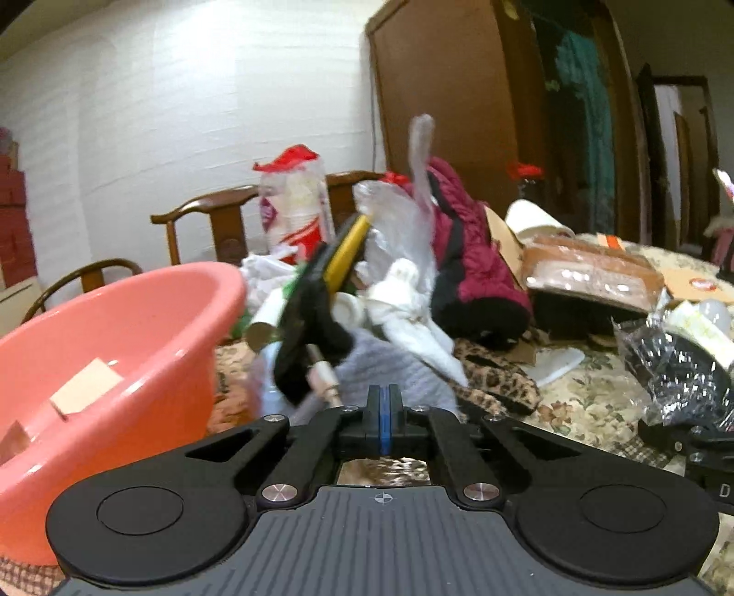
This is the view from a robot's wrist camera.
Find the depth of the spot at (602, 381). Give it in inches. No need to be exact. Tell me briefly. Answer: From the viewpoint of this photo, the spot at (602, 381) is 9 in away.
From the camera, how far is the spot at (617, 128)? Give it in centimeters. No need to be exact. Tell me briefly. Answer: The spot at (617, 128) lies at roughly 101 cm from the camera.
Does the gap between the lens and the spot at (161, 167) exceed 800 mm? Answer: Yes
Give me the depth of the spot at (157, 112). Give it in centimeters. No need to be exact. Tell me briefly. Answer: The camera sees the spot at (157, 112) at a depth of 99 cm.
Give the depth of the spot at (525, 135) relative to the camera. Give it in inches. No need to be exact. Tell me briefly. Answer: Seen from the camera, the spot at (525, 135) lies at a depth of 32 in.
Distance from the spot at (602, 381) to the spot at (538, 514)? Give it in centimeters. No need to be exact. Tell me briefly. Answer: Going straight from the spot at (538, 514) to the spot at (602, 381) covers 22 cm.
